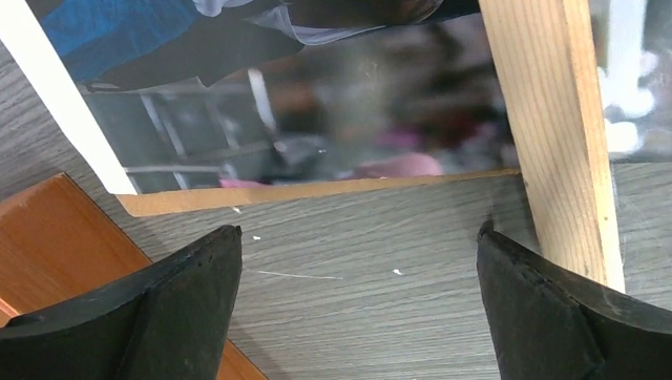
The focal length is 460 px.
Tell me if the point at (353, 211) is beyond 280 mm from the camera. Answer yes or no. no
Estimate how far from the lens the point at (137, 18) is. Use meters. It's 0.130 m away.
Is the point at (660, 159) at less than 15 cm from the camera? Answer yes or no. yes
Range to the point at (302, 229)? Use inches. Close to 6.7 in.
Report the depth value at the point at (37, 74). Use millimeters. Around 152 mm.
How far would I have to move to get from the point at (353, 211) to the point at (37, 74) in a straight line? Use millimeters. Approximately 112 mm.
